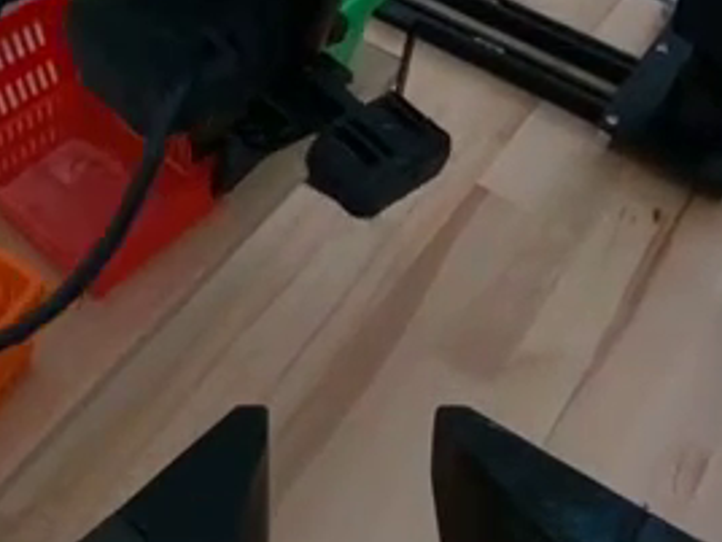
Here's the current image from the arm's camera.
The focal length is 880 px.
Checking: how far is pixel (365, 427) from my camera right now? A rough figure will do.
~55 centimetres
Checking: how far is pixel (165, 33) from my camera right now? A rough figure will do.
~29 centimetres
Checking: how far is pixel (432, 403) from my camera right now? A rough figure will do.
~57 centimetres
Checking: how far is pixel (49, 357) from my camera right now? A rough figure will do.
~39 centimetres
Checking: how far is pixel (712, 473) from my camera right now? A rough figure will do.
~57 centimetres
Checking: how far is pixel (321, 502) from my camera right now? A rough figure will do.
~52 centimetres
